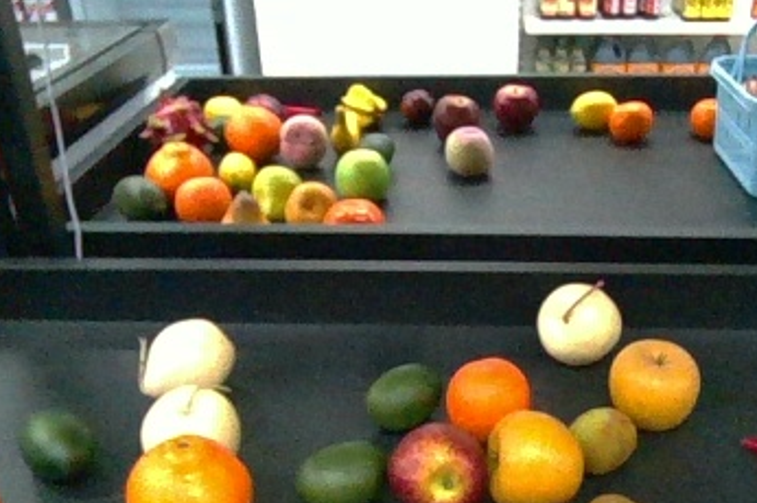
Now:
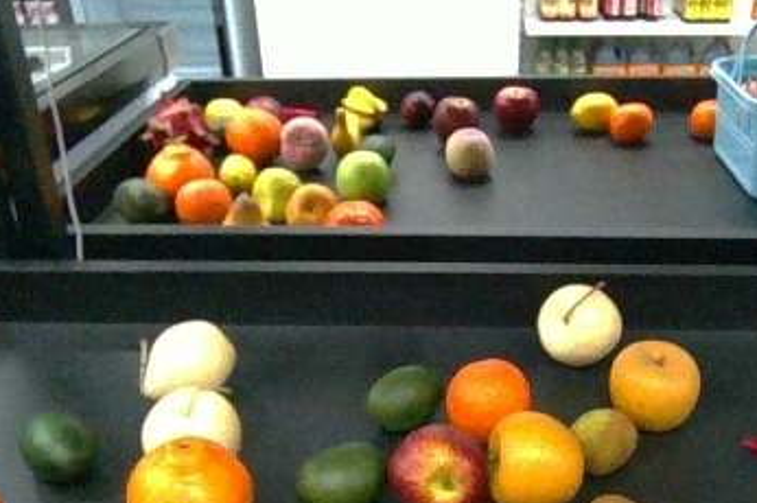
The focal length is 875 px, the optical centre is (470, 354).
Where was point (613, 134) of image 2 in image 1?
[613, 133]
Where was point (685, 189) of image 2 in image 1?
[686, 188]
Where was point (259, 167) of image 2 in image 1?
[258, 165]
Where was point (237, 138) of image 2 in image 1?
[236, 136]
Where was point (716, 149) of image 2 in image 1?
[716, 148]
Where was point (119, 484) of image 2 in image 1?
[118, 483]
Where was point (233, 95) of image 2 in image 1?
[232, 92]
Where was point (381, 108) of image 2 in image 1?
[381, 106]
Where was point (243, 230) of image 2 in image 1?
[242, 228]
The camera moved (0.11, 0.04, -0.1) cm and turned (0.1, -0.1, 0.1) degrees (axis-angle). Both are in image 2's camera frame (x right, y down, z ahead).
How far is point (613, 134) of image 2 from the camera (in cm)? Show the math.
In image 1: (613, 133)
Lens distortion: small
Without the rotation = (613, 133) rotated by (-0.1, 0.1, -0.1) degrees = (614, 134)
Shift in x = 614 - 613 = 1 px, too small to triangulate
Estimated depth ≈ 168.1 cm
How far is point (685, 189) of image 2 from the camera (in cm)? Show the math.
In image 1: (686, 188)
Lens distortion: small
Without the rotation = (686, 188) rotated by (-0.1, 0.1, -0.1) degrees = (687, 189)
Shift in x = 687 - 685 = 2 px, too small to triangulate
Estimated depth ≈ 146.2 cm
